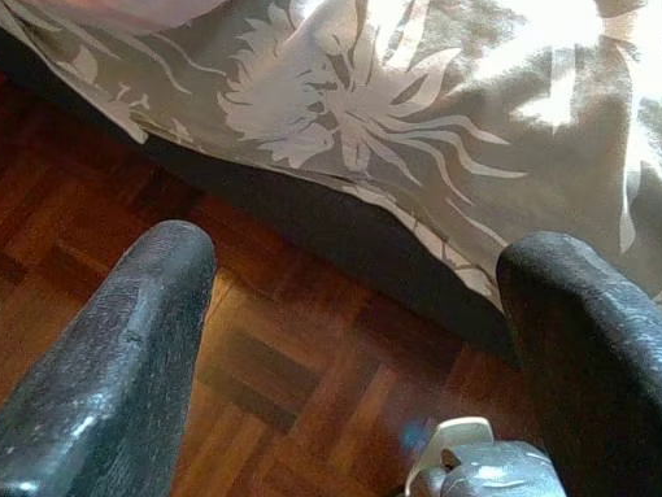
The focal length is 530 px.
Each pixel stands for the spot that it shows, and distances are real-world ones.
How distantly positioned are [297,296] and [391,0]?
442 mm

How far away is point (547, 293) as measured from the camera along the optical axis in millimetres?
85

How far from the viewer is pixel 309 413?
612 millimetres

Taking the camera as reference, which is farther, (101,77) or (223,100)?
(101,77)

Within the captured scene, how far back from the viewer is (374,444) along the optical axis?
601 mm

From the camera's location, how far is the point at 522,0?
0.24m

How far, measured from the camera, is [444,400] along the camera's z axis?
2.009 ft

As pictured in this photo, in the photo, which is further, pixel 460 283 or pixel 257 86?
pixel 460 283

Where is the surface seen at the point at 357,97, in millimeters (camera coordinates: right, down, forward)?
(15, -84, 291)

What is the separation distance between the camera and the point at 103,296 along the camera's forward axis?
71 mm

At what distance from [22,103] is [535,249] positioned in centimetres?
89.6

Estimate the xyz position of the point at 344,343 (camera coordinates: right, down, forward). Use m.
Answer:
(0.016, 0.113, 0.633)

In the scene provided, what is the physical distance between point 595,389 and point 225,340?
599 mm

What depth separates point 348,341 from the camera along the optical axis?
2.075 ft

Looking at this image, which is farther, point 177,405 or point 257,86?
point 257,86

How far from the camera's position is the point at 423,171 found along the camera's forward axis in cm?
31.8

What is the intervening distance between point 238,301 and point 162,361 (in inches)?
23.41
